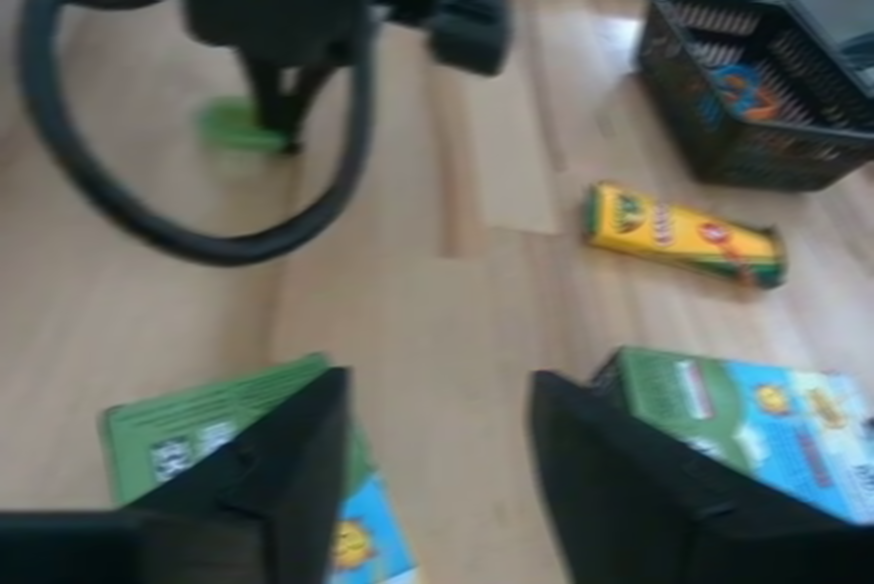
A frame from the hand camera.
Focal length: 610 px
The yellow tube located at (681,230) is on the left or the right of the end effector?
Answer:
right
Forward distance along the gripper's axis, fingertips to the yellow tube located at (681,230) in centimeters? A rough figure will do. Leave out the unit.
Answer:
20
